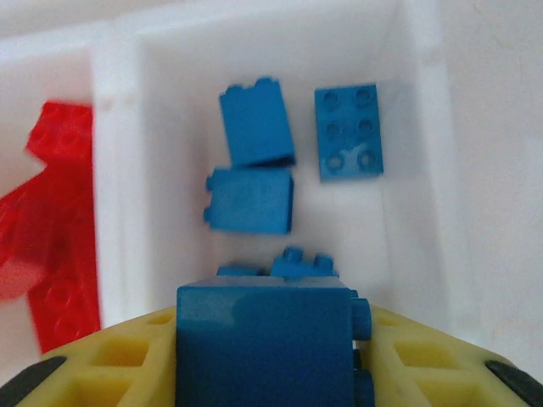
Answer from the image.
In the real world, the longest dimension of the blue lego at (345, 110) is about five centimetres.
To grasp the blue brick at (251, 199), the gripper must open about four centimetres.
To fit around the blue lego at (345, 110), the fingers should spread three centimetres.
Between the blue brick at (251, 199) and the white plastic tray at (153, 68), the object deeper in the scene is the blue brick.
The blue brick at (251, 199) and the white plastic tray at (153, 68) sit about seven centimetres from each other.
